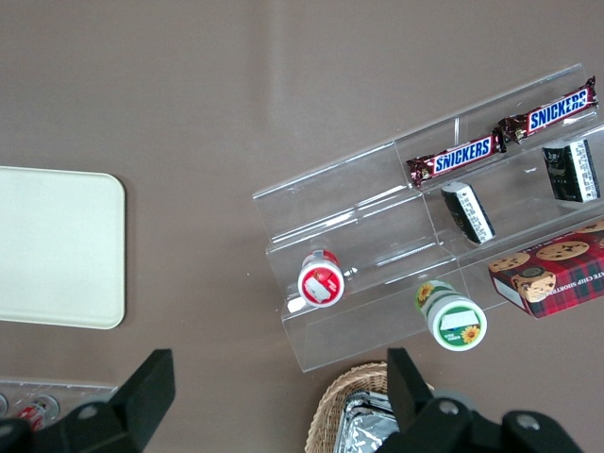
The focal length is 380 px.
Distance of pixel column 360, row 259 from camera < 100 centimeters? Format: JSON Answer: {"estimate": true}
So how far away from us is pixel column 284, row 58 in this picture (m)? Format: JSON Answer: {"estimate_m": 0.550}
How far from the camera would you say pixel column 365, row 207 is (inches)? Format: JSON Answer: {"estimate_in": 22.5}
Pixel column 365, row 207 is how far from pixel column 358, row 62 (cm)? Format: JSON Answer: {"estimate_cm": 21.2}
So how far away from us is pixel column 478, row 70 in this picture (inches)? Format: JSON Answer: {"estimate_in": 21.5}
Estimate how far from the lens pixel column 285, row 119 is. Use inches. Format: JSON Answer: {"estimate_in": 22.2}
